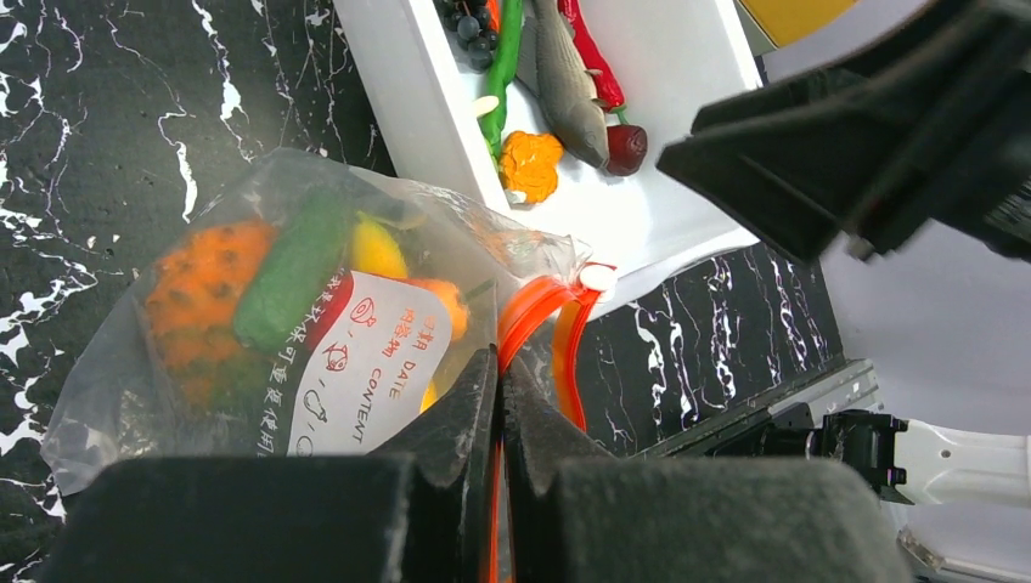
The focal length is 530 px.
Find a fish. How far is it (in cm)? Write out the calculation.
Pixel: (552, 73)
Endpoints: (538, 101), (588, 70)
Size in the image = sqrt((588 - 538)**2 + (101 - 70)**2) = 59 px
True size ~ 5.7 cm
Distance from the camera = focal length * true size / size in the image = 530 * 5.7 / 59 = 51.2 cm
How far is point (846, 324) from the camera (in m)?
0.754
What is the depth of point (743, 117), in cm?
25.5
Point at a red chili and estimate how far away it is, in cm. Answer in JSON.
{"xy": [610, 91], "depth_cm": 51.6}
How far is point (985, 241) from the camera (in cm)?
19.5
